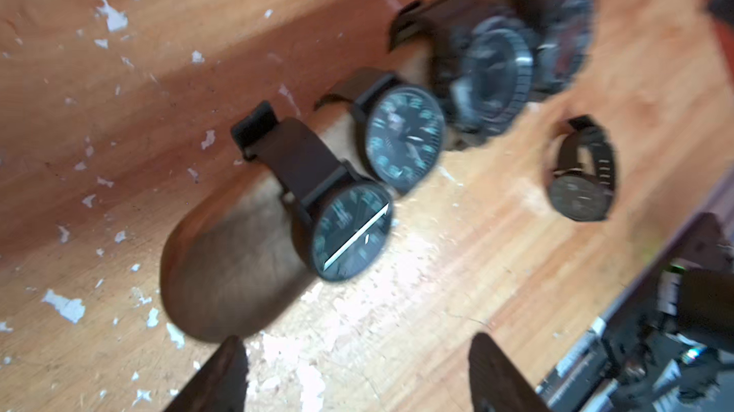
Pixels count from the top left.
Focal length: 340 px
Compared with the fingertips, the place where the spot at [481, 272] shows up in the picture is higher.
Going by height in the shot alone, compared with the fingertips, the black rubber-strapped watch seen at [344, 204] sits higher.
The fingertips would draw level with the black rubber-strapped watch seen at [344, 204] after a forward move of 4 cm.
